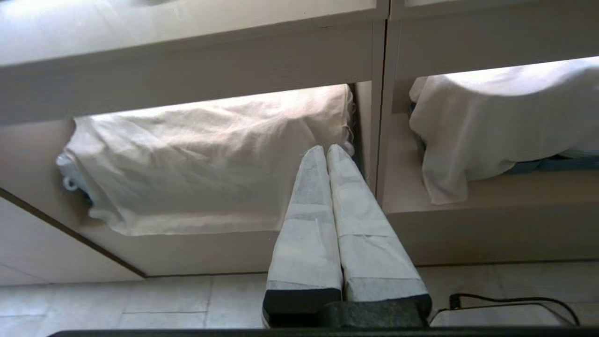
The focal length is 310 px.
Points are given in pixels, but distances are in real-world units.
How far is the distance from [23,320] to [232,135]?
3.969 ft

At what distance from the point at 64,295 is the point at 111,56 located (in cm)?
123.4

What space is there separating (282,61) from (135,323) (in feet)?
3.692

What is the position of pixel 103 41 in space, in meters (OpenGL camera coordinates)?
(-0.265, 0.177, -0.409)

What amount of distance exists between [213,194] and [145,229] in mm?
225

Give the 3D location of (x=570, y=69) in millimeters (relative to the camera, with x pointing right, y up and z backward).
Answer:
(517, 198, -578)

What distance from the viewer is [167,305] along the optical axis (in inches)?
43.57

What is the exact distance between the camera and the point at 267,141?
2.287 feet

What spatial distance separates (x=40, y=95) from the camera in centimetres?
45.6

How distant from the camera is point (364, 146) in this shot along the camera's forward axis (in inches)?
26.03

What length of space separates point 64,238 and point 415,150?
1.008m

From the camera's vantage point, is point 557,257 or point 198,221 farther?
point 557,257

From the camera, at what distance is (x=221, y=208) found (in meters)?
0.801

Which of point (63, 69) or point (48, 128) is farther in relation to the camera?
point (48, 128)

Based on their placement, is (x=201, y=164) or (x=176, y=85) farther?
(x=201, y=164)

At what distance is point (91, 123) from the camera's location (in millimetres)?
795

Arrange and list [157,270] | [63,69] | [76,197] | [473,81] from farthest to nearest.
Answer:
[157,270], [76,197], [473,81], [63,69]

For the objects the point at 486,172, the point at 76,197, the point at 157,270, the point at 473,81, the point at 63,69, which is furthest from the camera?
the point at 157,270

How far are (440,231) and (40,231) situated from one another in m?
1.074

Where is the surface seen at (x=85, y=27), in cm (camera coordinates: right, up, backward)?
(-31.8, 21.6, -45.0)

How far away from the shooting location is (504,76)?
1.972ft

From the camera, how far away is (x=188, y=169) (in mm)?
758

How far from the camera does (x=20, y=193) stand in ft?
2.329
